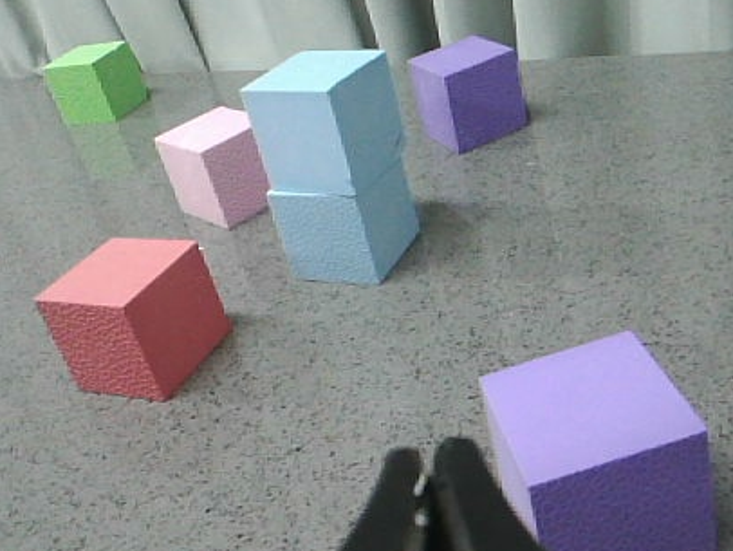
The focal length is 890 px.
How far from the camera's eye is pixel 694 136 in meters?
0.58

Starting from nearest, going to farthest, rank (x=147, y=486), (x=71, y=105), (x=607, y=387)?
(x=607, y=387) < (x=147, y=486) < (x=71, y=105)

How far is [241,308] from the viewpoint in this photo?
20.88 inches

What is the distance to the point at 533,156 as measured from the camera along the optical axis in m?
0.61

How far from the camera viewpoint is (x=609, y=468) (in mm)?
277

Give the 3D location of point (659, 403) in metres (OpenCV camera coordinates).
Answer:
(0.098, 0.043, 0.292)

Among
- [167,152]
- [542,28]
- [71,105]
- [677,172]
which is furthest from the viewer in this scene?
[71,105]

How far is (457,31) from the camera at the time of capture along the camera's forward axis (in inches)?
32.12

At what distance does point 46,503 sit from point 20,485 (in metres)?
0.02

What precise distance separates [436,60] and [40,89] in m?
0.60

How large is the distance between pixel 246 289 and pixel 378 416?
163 mm

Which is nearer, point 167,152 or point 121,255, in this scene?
point 121,255

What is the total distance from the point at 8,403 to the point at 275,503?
0.20m

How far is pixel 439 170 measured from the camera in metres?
0.63

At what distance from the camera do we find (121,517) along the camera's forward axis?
403mm

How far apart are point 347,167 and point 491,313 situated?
10.9 cm

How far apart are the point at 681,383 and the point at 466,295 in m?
0.14

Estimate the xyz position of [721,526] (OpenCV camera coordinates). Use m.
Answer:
(0.129, 0.091, 0.317)

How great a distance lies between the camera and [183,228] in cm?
64.6

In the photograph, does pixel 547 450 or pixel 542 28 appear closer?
pixel 547 450

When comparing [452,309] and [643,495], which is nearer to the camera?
[643,495]

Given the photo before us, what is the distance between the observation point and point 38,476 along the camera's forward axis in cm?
44.3

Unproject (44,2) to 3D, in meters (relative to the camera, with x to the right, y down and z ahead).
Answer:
(-0.357, -0.304, 1.020)
